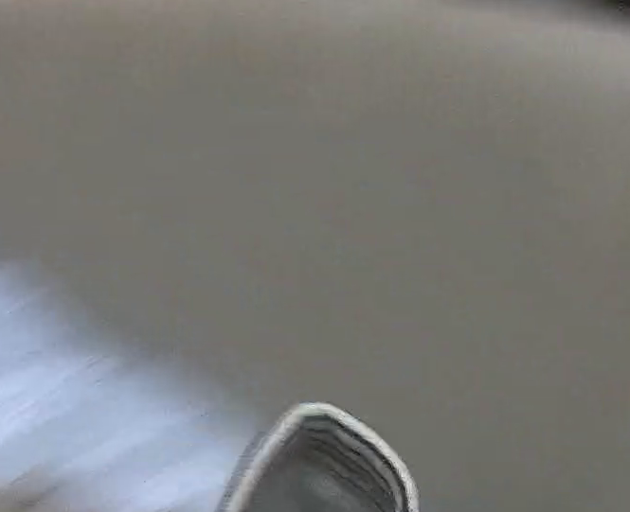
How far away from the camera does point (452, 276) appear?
0.403 meters

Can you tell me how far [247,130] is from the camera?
0.493 meters

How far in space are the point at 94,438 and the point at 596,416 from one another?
331 mm

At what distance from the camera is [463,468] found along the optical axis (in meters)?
0.410

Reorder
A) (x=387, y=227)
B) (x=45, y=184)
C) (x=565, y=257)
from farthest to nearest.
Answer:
(x=45, y=184)
(x=387, y=227)
(x=565, y=257)

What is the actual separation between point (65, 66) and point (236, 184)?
0.263 metres

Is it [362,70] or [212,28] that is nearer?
[362,70]

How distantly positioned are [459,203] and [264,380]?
20.3 centimetres

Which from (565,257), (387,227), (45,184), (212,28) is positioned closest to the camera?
(565,257)

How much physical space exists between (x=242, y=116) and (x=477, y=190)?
0.620 ft

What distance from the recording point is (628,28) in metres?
0.340

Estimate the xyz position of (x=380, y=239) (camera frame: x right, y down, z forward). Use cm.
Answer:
(4.0, -1.0, 43.2)

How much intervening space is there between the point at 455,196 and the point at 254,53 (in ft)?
0.611

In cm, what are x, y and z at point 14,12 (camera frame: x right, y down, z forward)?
(-33.3, -27.7, 70.1)

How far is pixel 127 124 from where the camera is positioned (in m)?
0.579

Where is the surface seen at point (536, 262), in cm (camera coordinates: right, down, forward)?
(11.8, 0.2, 36.8)

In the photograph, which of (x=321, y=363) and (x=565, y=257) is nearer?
(x=565, y=257)

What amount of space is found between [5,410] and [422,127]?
0.357 meters

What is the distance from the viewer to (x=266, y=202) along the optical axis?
0.488 m

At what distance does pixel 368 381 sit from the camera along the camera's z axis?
449mm

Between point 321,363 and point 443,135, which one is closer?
point 443,135

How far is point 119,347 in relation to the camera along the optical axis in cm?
58.5

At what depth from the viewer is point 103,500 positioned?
1.345 ft
